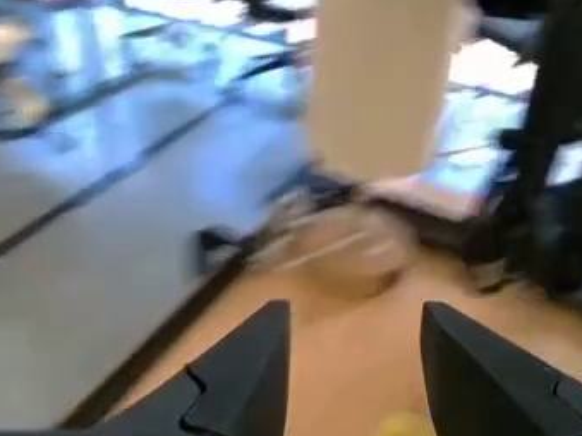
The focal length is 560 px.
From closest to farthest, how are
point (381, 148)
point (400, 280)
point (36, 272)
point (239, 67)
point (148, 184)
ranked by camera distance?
point (381, 148) < point (400, 280) < point (36, 272) < point (148, 184) < point (239, 67)

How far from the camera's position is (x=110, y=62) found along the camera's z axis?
3.403 m

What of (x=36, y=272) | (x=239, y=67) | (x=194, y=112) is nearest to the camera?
(x=36, y=272)

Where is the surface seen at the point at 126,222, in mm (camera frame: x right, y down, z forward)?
(-636, 18, 2157)

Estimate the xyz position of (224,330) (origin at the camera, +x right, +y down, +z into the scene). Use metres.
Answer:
(-0.073, 0.123, 0.608)

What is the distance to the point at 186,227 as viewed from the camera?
7.053ft

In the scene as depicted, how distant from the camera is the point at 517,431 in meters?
0.066

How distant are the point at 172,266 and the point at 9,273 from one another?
21.28 inches

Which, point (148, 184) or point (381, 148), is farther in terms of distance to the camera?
point (148, 184)

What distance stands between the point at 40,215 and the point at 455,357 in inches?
90.32

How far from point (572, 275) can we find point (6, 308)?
1.659 m

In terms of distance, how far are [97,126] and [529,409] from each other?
2.922 m

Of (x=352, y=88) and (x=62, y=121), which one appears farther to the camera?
(x=62, y=121)

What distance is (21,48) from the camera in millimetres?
2467

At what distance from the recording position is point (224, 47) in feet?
12.061

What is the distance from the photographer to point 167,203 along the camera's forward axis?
2.273m

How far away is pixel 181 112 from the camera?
296.4 centimetres

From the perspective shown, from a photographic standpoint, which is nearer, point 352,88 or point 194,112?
point 352,88

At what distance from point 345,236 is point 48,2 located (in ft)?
11.621

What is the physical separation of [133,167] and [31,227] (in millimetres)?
542

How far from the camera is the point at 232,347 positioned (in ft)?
0.271

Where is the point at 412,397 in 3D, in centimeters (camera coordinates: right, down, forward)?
(12.3, 18.1, 55.2)

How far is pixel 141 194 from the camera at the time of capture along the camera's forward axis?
2308 millimetres
